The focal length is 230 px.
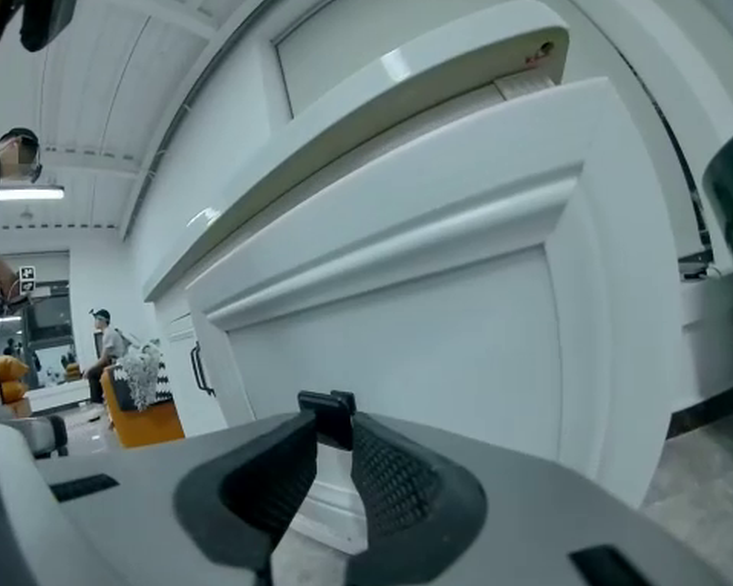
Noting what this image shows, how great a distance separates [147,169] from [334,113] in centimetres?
322.4

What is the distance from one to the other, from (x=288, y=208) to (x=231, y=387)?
0.706 feet

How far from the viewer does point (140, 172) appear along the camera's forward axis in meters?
1.809

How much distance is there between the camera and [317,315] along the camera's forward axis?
0.122m

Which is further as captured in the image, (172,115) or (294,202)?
(172,115)

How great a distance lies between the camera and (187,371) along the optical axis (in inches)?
18.57

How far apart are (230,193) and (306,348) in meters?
0.256

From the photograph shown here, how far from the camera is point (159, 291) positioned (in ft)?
1.619

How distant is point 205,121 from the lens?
1274 millimetres

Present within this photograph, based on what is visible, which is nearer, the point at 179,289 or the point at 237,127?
the point at 179,289

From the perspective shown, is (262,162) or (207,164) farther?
(207,164)

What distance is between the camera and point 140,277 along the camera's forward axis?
7.274ft

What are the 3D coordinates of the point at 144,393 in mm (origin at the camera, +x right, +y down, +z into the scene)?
(-889, 412, 651)

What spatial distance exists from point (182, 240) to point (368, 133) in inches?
14.52

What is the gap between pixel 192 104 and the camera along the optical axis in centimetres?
142.2

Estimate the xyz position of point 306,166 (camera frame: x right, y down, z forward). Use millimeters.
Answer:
(-62, -139, 230)

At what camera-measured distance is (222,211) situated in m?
0.271
